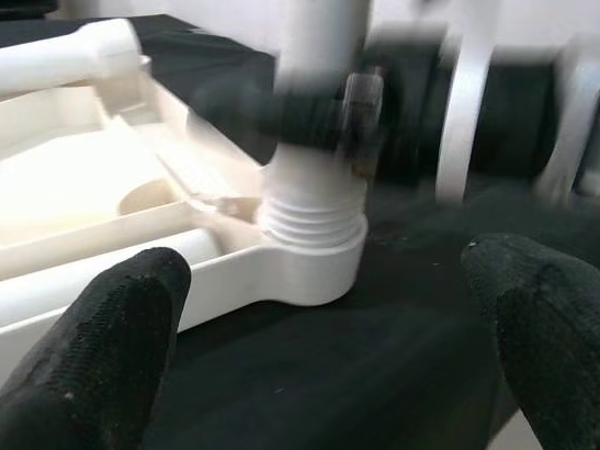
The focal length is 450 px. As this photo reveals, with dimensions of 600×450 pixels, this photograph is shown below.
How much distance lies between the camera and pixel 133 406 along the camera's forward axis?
71mm

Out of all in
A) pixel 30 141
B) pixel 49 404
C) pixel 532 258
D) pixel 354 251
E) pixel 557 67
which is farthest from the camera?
pixel 30 141

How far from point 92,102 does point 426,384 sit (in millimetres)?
322

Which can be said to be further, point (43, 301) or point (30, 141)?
point (30, 141)

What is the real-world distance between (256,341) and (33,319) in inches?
3.45

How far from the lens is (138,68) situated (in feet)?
1.258

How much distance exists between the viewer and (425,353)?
0.201 meters

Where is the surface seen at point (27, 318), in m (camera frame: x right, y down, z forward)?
(-0.096, 0.033, 0.158)

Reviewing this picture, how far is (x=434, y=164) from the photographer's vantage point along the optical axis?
167mm

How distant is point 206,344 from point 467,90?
0.144 m

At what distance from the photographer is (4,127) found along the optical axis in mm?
313

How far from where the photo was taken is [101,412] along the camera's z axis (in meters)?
0.063

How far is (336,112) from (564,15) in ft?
1.225

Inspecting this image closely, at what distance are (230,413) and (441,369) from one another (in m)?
0.091

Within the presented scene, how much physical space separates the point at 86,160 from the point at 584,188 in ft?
0.955

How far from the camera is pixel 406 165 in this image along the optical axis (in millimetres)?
173

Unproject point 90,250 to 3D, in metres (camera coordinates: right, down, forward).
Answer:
(-0.090, 0.011, 0.191)

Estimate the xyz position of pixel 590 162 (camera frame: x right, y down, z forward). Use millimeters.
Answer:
(98, -21, 149)

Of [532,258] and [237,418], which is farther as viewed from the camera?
[237,418]

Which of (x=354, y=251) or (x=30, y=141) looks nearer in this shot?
(x=354, y=251)

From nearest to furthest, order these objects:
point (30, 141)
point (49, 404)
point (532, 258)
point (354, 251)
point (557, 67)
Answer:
point (49, 404) < point (532, 258) < point (557, 67) < point (354, 251) < point (30, 141)

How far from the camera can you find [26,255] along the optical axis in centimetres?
18.2

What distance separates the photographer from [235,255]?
0.616ft
